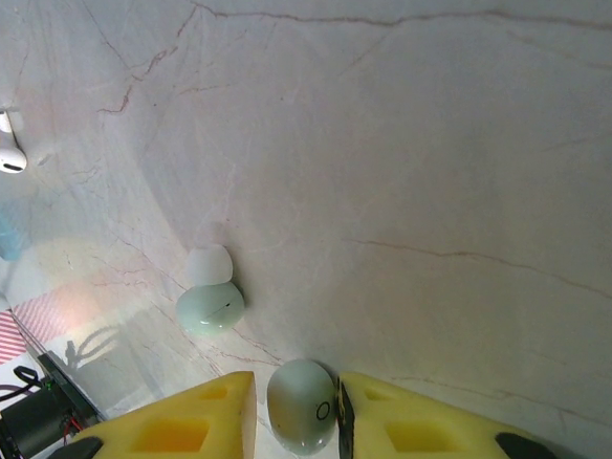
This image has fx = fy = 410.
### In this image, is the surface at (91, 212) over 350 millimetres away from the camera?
no

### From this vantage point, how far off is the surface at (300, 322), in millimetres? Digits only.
95

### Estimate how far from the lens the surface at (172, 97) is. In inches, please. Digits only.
3.9

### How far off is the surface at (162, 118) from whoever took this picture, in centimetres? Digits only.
10.5

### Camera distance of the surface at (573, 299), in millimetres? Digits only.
52

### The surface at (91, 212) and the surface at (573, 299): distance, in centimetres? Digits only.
17.5

